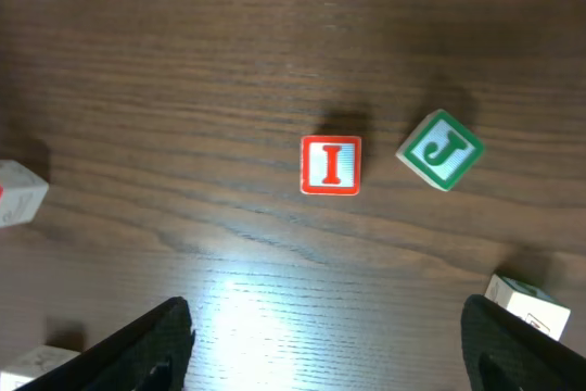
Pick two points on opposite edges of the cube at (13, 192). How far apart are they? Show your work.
Real span ≈ 4.0 cm
Edge pixels: (13, 161), (13, 224)
Apparent span = 224 − 161 = 63 px
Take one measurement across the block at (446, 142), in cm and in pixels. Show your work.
Real span ≈ 3.2 cm
Edge pixels: (419, 175), (462, 125)
Apparent span = √((462 − 419)² + (175 − 125)²) = 66 px
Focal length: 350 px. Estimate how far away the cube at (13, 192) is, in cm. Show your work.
Depth = focal length × real span ÷ apparent span = 350 × 4.0 ÷ 63 = 22.2 cm
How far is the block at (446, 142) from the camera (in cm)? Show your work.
Depth = focal length × real span ÷ apparent span = 350 × 3.2 ÷ 66 = 17.0 cm
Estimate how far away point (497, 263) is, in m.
0.208
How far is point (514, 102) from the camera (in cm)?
19.8
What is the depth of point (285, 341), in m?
0.224
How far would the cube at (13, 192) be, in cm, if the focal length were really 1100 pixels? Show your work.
Depth = focal length × real span ÷ apparent span = 1100 × 4.0 ÷ 63 = 69.8 cm
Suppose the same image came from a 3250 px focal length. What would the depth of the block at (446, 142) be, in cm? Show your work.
Depth = focal length × real span ÷ apparent span = 3250 × 3.2 ÷ 66 = 157.6 cm
